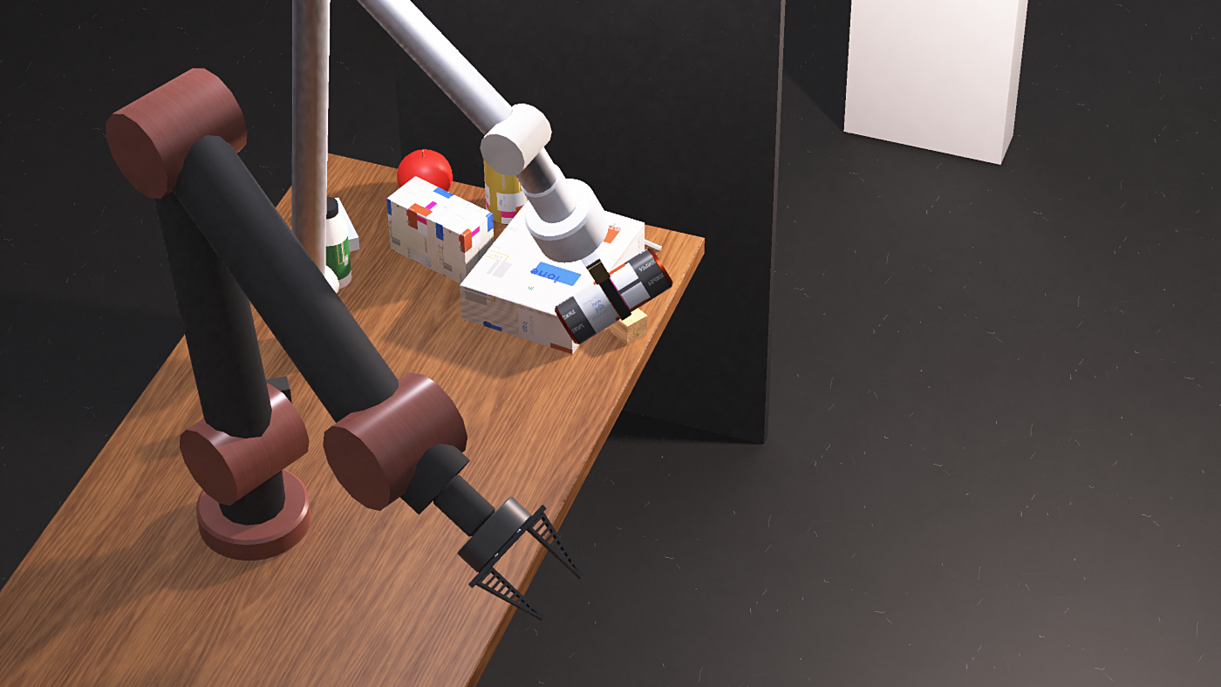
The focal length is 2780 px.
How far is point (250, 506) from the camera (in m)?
3.241
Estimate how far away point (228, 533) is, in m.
3.251
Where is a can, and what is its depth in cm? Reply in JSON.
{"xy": [597, 308], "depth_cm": 318.7}
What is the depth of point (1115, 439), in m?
4.330
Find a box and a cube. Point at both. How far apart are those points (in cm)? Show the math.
Box: pixel (438, 228), depth: about 359.5 cm
Cube: pixel (630, 327), depth: about 352.5 cm
Difference in the image plane: about 28.0 cm
Depth difference = 359.5 - 352.5 = 7.0 cm
Distance = sqrt(difference in the image plane^2 + depth difference^2) = sqrt(28.0^2 + 7.0^2) = 28.9 cm
